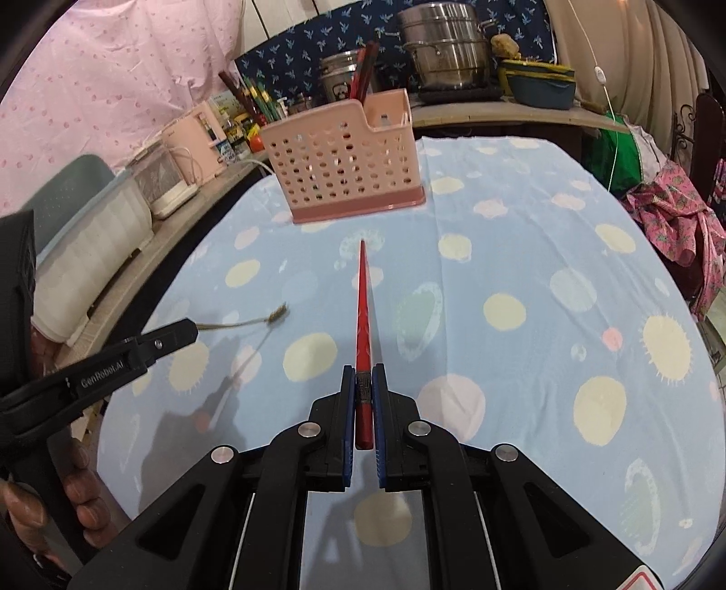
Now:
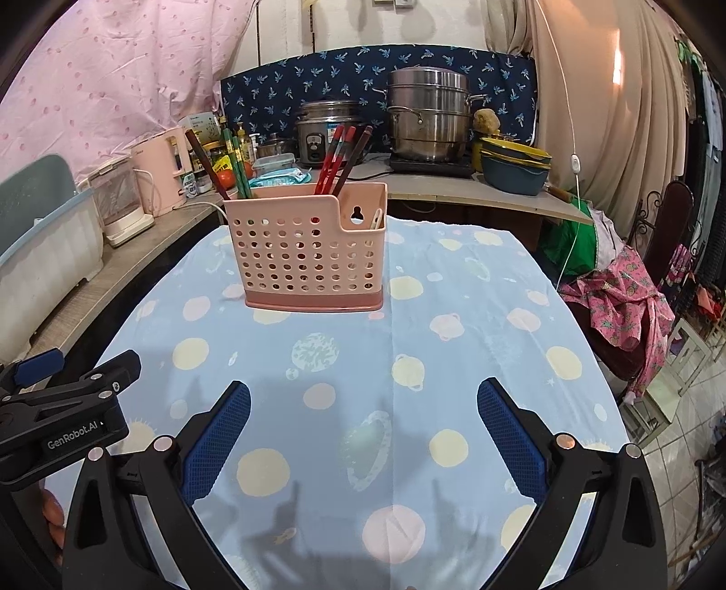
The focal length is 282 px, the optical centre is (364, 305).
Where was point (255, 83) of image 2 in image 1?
[269, 54]
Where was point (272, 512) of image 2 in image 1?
[313, 396]
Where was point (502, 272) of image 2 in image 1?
[542, 167]
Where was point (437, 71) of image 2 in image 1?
[441, 5]
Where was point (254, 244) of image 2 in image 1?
[292, 161]
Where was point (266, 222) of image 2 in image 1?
[299, 137]
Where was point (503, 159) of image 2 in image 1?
[527, 75]
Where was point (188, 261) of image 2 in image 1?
[237, 208]
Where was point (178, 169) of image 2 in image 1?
[213, 140]
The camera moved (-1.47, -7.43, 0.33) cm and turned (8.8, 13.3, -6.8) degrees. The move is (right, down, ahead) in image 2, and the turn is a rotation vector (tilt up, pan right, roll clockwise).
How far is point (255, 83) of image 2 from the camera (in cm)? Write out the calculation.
In image 1: (269, 54)
Lens distortion: too large to triangulate
Depth by eye: about 92.6 cm
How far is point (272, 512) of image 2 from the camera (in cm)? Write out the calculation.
In image 1: (313, 396)
Lens distortion: too large to triangulate
Depth by eye: about 16.6 cm
